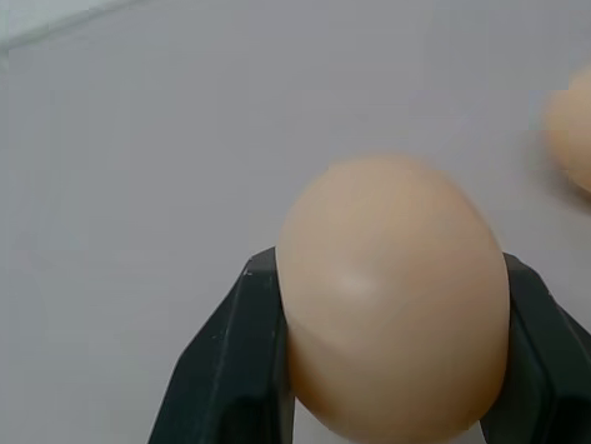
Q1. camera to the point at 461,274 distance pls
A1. 66 millimeters from the camera.

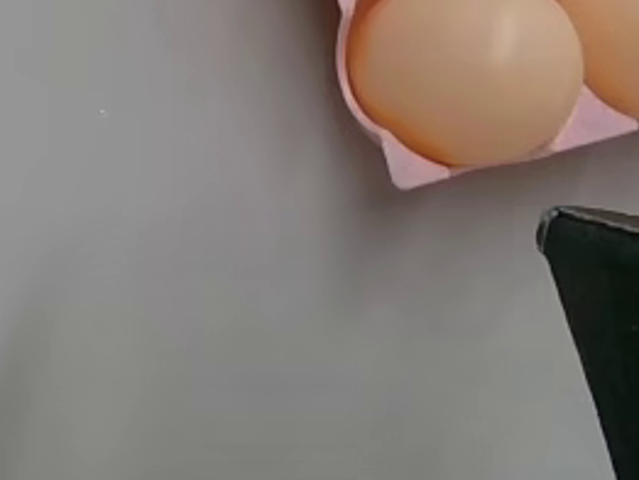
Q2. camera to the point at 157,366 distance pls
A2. 185 millimeters from the camera.

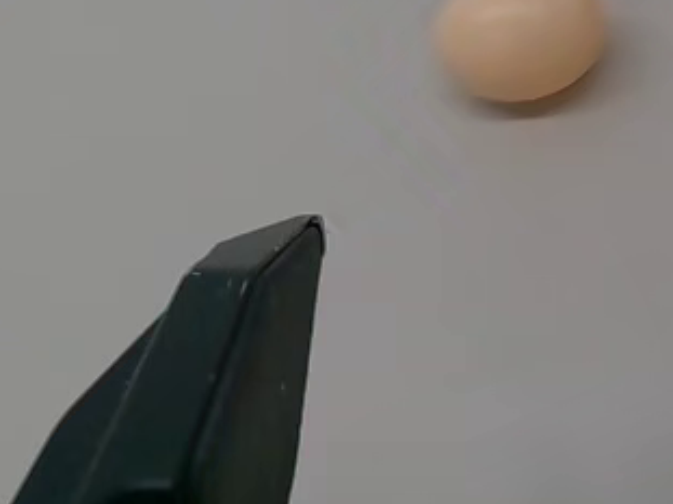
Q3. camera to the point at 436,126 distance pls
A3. 246 millimeters from the camera.

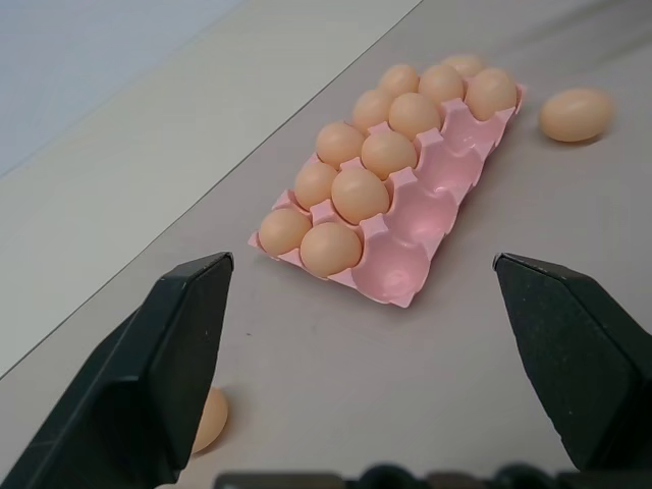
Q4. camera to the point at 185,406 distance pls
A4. 71 millimeters from the camera.

